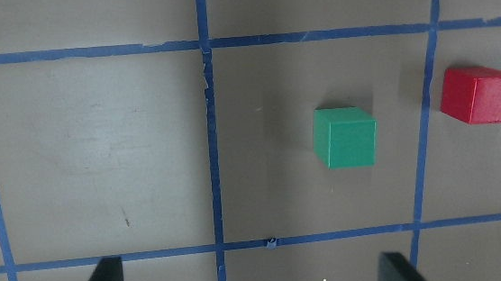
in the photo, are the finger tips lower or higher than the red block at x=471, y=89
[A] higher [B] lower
B
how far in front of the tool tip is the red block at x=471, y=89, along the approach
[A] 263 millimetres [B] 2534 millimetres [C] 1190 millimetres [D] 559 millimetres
A
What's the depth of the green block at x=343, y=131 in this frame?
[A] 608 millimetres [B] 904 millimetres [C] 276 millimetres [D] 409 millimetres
D
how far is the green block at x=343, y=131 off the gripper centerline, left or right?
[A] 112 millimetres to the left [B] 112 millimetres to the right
B
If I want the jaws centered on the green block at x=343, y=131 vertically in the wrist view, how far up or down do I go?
13 millimetres up.
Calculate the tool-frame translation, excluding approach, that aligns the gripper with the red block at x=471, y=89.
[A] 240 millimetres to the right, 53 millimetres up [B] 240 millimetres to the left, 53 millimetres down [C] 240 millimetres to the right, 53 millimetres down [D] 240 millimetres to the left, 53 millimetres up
A
